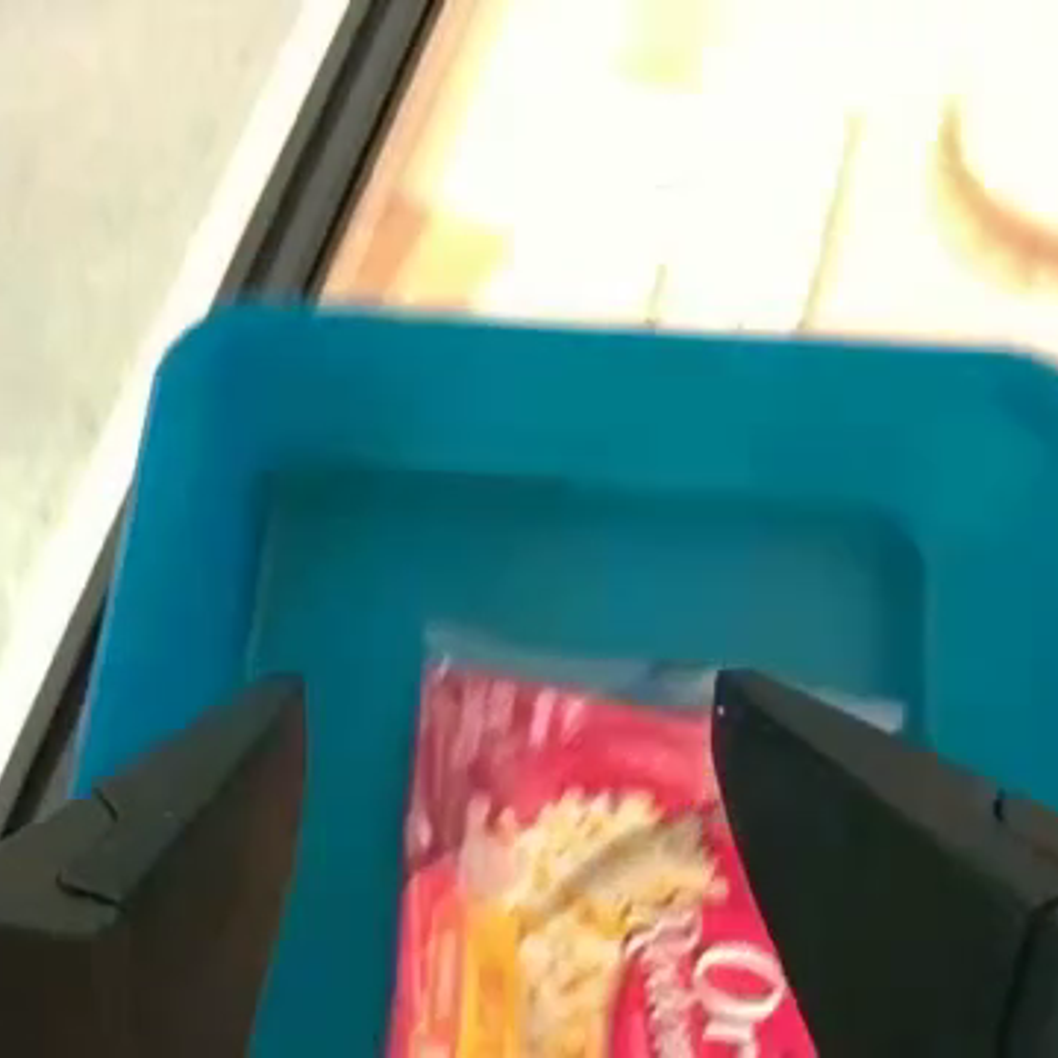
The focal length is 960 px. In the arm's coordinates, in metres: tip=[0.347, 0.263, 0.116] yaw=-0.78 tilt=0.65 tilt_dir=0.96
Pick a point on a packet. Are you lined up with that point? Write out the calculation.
Packet: pixel (612, 856)
Where the gripper would land, going straight down: (536, 760)
Error right in the picture: about 0.015 m
Error up in the picture: about -0.020 m
Picture right, in the arm's axes = (cos(yaw), sin(yaw)) = (cos(-0.78), sin(-0.78)) = (0.711, -0.703)
Picture up, in the arm's axes = (-sin(yaw), cos(yaw)) = (0.703, 0.711)
Move = error right * picture right + error up * picture up = 0.015 * (0.711, -0.703) + (-0.020) * (0.703, 0.711) = (-0.003, -0.025) m
New position = tip + move = (0.347, 0.263) + (-0.003, -0.025) = (0.344, 0.238) m
Distance to move = sqrt((-0.003)^2 + (-0.025)^2) = 0.025 m
Lined up (within 0.02 m)? 0.025 >= 0.02, so no
